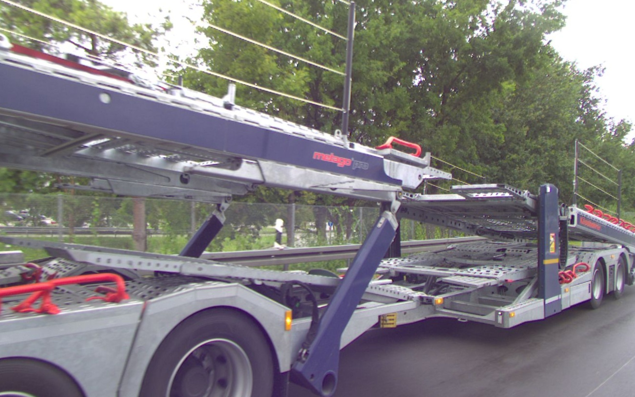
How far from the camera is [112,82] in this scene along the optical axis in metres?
2.25

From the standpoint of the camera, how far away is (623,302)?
8.47 meters

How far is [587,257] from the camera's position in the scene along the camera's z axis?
8.13 meters

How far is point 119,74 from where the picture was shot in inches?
90.7

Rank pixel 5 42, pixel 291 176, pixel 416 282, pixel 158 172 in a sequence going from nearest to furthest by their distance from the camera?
pixel 5 42, pixel 291 176, pixel 158 172, pixel 416 282

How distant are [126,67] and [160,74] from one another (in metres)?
0.37

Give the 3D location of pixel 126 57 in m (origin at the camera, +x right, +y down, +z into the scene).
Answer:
(-0.94, -0.66, 2.28)

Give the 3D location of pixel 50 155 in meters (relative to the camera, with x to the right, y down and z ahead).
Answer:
(-2.48, -0.39, 4.24)

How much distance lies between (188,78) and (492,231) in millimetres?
9370

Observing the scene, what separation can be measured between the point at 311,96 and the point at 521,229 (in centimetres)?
910

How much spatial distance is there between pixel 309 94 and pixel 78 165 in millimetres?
2545

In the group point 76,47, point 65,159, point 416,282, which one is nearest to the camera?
point 76,47

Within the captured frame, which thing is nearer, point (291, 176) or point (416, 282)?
point (291, 176)

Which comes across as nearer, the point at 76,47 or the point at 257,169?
the point at 76,47

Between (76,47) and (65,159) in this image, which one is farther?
(65,159)

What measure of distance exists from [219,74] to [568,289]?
20.4ft

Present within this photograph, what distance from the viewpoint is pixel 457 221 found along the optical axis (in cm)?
952

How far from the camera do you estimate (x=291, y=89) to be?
3.13 m

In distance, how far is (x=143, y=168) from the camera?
4.89 meters

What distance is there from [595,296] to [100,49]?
8.04m

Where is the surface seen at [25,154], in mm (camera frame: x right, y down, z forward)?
(-2611, -378, 4067)

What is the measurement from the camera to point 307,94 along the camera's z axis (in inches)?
127

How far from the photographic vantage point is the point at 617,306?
8.16 metres
